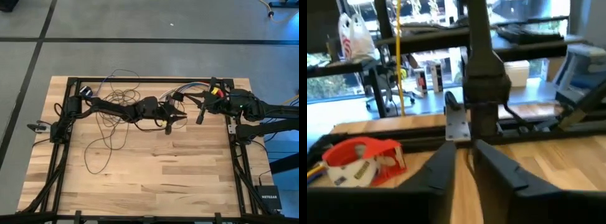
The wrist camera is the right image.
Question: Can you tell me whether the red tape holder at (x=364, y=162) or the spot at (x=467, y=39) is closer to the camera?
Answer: red tape holder at (x=364, y=162)

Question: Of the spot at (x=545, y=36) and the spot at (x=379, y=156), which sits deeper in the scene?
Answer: spot at (x=545, y=36)

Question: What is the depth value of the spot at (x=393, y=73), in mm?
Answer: 2549

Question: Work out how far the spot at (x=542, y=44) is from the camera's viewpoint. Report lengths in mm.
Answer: 752

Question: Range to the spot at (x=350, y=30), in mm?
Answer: 1636

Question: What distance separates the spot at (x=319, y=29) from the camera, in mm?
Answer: 2555

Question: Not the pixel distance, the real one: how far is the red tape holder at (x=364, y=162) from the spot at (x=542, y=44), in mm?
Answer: 711

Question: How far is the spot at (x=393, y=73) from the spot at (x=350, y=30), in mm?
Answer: 938

